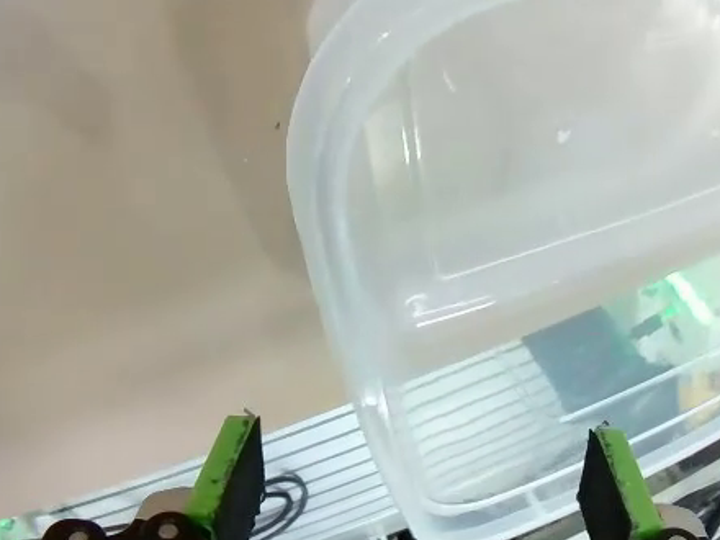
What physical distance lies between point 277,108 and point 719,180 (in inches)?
8.95

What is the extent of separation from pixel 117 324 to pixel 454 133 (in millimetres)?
150

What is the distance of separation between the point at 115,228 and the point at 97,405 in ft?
0.317

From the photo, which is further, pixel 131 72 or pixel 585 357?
pixel 585 357

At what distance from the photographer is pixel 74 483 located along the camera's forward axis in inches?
10.93

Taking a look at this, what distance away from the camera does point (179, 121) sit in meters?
0.181

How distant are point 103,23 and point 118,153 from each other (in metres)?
0.044

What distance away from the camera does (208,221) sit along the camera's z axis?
0.681ft

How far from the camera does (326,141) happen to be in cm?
19.0

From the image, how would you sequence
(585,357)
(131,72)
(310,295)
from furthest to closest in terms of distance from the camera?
(585,357), (310,295), (131,72)

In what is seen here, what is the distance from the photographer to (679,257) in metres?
0.298

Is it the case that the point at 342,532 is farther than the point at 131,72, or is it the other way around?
the point at 342,532

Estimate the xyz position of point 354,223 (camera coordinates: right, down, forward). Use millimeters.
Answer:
(-2, -18, 224)

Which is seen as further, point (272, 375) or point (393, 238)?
point (272, 375)

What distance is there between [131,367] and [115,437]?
0.166 ft

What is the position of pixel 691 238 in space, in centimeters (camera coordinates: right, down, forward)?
(18.1, -1.9, 29.0)

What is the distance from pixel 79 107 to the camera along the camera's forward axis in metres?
0.167

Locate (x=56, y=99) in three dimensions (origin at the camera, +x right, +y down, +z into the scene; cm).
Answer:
(-9.4, -5.3, 16.3)

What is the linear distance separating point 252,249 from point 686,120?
0.649 ft

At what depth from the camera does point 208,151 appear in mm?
190

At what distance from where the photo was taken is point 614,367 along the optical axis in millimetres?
477

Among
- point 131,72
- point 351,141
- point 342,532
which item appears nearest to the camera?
point 131,72

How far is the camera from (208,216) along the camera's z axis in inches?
8.13
